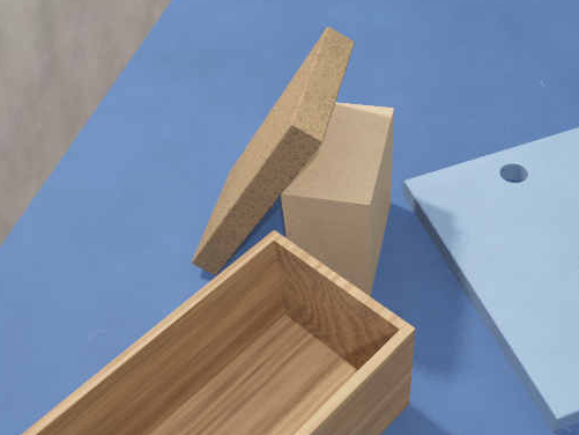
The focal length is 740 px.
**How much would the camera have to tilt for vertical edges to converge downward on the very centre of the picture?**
43°

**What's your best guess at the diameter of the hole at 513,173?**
1.3 centimeters

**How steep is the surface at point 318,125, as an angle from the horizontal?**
32°

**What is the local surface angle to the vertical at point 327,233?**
0°

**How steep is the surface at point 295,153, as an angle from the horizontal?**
90°

